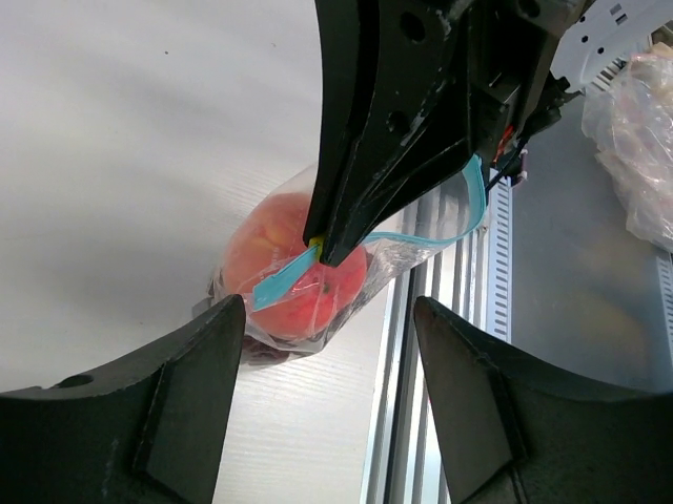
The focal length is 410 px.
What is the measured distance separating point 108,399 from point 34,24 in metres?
0.43

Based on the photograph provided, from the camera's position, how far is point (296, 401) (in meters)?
0.35

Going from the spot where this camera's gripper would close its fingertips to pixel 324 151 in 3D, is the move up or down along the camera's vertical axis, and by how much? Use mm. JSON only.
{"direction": "up", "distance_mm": 59}

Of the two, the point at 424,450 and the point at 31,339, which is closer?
the point at 31,339

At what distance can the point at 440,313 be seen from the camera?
12.4 centimetres

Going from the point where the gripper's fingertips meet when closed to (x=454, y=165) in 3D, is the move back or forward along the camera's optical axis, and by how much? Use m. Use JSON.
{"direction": "forward", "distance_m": 0.028}

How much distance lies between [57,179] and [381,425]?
0.35 meters

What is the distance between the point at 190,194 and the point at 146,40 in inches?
6.48

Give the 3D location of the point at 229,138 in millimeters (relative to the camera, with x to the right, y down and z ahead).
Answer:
(-106, -115, 398)

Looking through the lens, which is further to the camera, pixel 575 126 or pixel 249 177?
pixel 575 126

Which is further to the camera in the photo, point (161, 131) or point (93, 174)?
point (161, 131)

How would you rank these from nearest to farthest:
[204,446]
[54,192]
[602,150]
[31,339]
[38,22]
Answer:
[204,446] → [31,339] → [54,192] → [38,22] → [602,150]

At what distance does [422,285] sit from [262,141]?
0.747 feet

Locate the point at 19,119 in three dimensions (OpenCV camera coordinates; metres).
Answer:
(-0.252, -0.108, 0.321)

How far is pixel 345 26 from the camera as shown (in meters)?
0.12

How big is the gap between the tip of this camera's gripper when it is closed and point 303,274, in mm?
48

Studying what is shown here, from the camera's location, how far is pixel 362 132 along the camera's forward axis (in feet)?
0.48

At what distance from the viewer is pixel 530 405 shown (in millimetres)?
65

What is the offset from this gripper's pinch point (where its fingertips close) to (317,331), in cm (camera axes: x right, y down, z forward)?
(-1.0, 2.2, 7.5)

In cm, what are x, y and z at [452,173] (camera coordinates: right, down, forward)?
(5.0, -3.6, 18.0)

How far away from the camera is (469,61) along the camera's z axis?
0.12 metres

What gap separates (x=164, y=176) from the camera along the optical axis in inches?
14.13

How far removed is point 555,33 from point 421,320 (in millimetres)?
93

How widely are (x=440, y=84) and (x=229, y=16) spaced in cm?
41.5

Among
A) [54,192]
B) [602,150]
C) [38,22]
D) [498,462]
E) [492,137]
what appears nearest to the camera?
[498,462]

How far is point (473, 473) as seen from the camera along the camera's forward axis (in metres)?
0.09

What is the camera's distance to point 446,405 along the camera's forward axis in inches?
4.41
